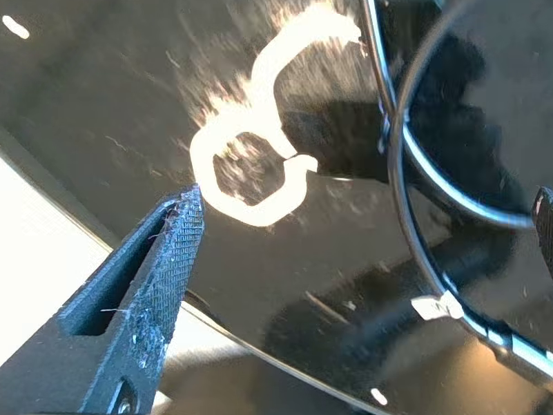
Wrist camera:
- What distance is pixel (344, 350) from the camera at?
- 0.211 m.
- What's the z-distance of the USB plug near (531, 364) from the camera?
- 0.176 m.
- Pixel (268, 124) is how far from the camera?
- 0.183 m.
- Compute the depth of pixel (293, 142) in camera coordinates.
- 0.182 m.
- Pixel (194, 172) is how far from the camera?
- 0.199 m.
- Compute the depth of pixel (397, 264) in camera coordinates.
- 0.187 m.
- What is the depth value of pixel (532, 284)?
- 0.174 m.
- Checking: how far is pixel (137, 30) from my camera right now?
- 0.183 m.
